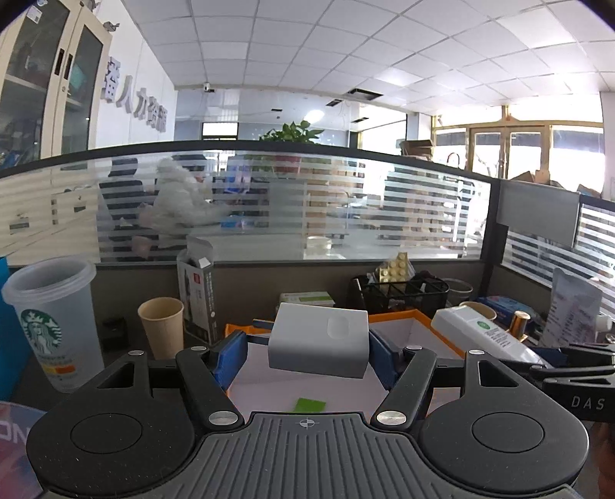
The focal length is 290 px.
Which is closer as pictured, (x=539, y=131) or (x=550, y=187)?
(x=550, y=187)

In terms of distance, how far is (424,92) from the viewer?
3705 millimetres

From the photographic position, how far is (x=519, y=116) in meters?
3.03

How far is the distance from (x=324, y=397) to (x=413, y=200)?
42.1cm

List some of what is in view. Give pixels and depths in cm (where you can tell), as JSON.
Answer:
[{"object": "white adapter block", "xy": [318, 341], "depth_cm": 13.4}, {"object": "striped glass partition", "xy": [268, 200]}]

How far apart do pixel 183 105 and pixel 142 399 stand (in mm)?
5222

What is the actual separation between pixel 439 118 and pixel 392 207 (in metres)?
5.54

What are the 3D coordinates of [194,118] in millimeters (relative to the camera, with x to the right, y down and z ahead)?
(-1965, -2519, 4161)

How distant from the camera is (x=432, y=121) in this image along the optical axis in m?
4.86

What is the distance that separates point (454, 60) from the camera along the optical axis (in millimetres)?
2385

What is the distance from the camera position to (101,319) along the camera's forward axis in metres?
0.45

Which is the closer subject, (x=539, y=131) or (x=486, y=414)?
(x=486, y=414)

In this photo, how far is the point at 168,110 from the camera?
3.47 m

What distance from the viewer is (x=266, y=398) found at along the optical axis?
0.36 metres

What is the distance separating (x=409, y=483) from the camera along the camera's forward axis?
39 mm

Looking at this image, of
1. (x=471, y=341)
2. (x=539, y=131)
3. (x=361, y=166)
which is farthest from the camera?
(x=539, y=131)

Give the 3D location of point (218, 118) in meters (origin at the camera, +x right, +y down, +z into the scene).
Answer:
(-1.552, -2.507, 4.279)

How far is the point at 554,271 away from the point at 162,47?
3.84 metres
